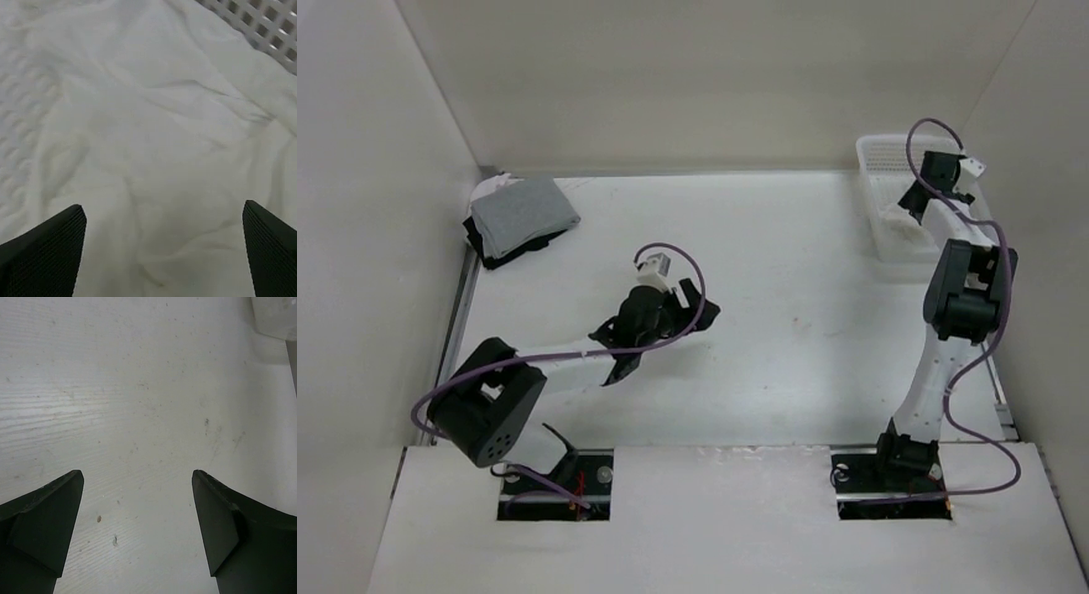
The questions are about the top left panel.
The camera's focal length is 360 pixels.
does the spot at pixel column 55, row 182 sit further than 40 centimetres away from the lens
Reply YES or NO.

NO

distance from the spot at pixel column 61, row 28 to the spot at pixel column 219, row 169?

about 14.3 centimetres

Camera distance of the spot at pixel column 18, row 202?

about 23.8 centimetres

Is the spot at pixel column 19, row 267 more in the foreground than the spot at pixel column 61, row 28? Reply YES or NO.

YES

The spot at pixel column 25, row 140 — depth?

about 25.0 centimetres

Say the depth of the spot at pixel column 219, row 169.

about 22.7 centimetres

